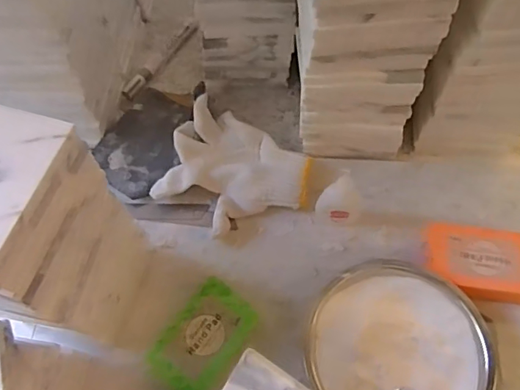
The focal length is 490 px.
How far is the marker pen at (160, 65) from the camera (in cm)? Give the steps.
Edge pixels: (123, 97), (197, 24)
Actual size across the line of sight: about 13.2 cm
Apparent size = sqrt((197 - 123)^2 + (97 - 24)^2) = 104 px
Depth = focal length * actual size / apparent size = 490 * 13.2 / 104 = 62.2 cm
